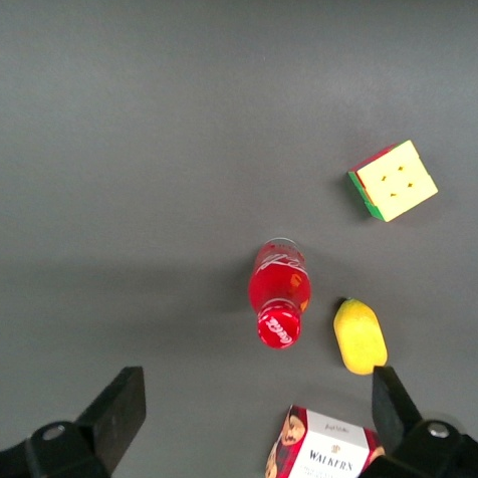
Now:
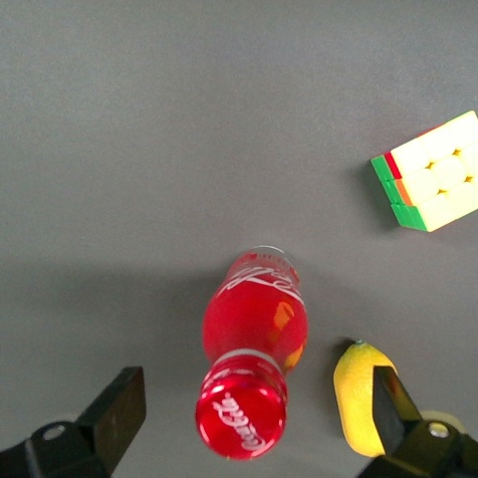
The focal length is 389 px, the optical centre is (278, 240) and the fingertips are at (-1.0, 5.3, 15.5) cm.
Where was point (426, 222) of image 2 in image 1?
[384, 215]
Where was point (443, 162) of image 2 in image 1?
[392, 175]
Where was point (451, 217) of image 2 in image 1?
[400, 211]
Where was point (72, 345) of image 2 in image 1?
[150, 320]
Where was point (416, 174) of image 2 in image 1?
[374, 184]
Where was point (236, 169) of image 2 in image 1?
[251, 185]
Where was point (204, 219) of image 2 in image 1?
[232, 222]
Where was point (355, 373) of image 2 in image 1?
[348, 318]
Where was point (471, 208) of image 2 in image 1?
[413, 204]
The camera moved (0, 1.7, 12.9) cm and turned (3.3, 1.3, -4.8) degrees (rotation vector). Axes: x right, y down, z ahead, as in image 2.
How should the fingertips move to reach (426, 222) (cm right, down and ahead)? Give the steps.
Match in image 1: (384, 215)
Lens distortion: small
Corrected for the turn = (384, 215) rotated by (-3.3, -1.3, 4.8) degrees = (375, 246)
Shift in x = 375 - 426 = -51 px
Pixels from centre = 375 - 278 = 97 px
Depth = (focal length × move right - pixels from centre × move ahead) / shift = (389 × 0 - 97 × 12.9) / (-51) = (0 - 1251.3) / (-51) = -1251.3 / (-51) = 24.5 cm
Right of the camera = (x - centre x) × depth / focal length = (426 - 278) × 24.5 / 389 = 9.3 cm
Down from the camera = (y - centre y) × depth / focal length = (222 - 240) × 24.5 / 389 = -1.1 cm
Offset = (right, down, depth) - fingertips = (9.3, -1.1, 24.5) - (-1.0, 5.3, 15.5) = (10.3, -6.4, 9.0) cm
Would closing now pinch that exact spot? no
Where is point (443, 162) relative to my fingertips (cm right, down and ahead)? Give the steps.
Match in image 1: (392, 175)
Lens distortion: small
Corrected for the turn = (392, 175) rotated by (-3.3, -1.3, 4.8) degrees = (386, 207)
Shift in x = 386 - 443 = -57 px
Pixels from centre = 386 - 278 = 108 px
Depth = (focal length × move right - pixels from centre × move ahead) / shift = (389 × 0 - 108 × 12.9) / (-57) = (0 - 1393.2) / (-57) = -1393.2 / (-57) = 24.4 cm
Right of the camera = (x - centre x) × depth / focal length = (443 - 278) × 24.4 / 389 = 10.3 cm
Down from the camera = (y - centre y) × depth / focal length = (162 - 240) × 24.4 / 389 = -4.9 cm
Offset = (right, down, depth) - fingertips = (10.3, -4.9, 24.4) - (-1.0, 5.3, 15.5) = (11.3, -10.2, 8.9) cm
Would closing now pinch that exact spot? no
